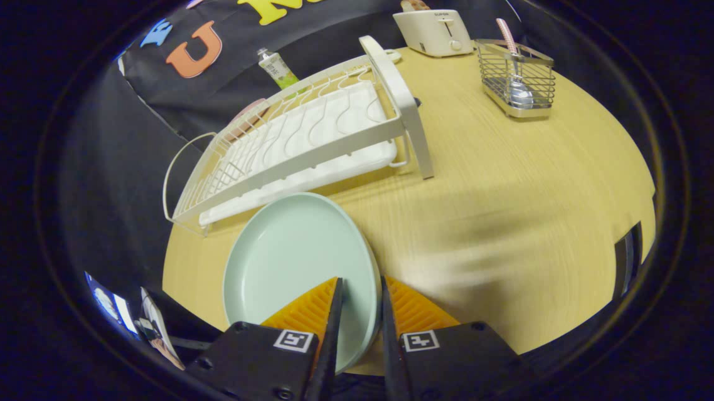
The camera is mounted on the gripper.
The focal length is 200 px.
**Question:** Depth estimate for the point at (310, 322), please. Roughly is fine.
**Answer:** It's 0.08 m away.

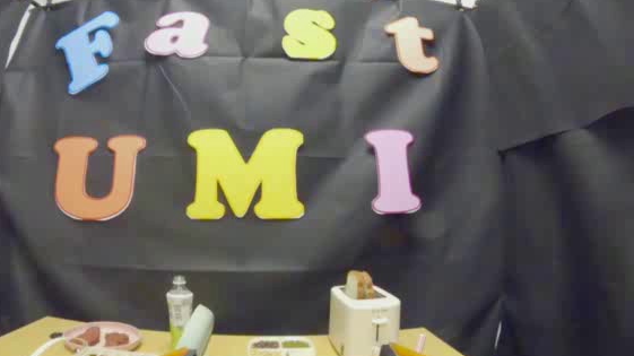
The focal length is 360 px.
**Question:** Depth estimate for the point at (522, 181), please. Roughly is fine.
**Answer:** It's 1.06 m away.

